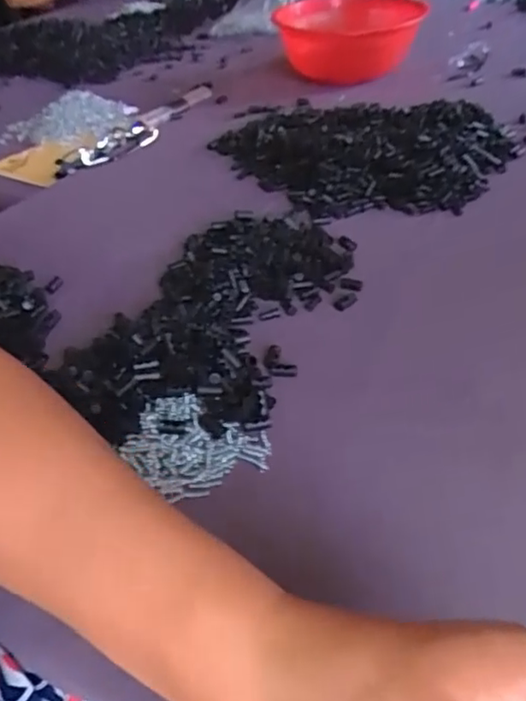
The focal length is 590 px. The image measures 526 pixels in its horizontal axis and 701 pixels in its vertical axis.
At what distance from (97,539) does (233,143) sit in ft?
2.08

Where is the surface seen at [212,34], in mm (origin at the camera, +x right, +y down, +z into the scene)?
(-108, -674, 1272)

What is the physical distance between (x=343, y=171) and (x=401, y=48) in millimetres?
435

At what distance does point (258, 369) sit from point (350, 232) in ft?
0.76

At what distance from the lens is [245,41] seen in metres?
1.23

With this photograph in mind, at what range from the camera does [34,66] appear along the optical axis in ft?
3.74

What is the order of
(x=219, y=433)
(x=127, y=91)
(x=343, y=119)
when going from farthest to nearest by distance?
(x=127, y=91) → (x=343, y=119) → (x=219, y=433)

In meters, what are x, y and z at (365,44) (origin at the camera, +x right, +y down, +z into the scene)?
(0.158, -0.471, 0.917)

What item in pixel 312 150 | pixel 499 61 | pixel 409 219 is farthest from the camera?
pixel 499 61

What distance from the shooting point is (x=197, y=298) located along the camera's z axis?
1.621 feet

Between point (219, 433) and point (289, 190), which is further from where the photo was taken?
point (289, 190)

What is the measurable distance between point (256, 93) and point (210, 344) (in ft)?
2.54

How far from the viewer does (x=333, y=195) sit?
630mm

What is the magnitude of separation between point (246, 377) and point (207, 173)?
14.86 inches

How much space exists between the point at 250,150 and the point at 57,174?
0.804ft

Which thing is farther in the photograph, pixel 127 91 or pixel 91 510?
pixel 127 91

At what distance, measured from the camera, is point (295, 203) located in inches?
24.89

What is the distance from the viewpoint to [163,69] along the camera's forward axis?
116.3cm

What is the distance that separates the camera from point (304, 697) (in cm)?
15.5

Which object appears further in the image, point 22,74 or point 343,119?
point 22,74

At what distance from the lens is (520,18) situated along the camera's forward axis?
49.47 inches

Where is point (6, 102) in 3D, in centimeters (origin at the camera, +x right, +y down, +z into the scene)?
(-46.4, -44.9, 107.3)

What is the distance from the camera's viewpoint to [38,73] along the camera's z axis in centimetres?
112.7
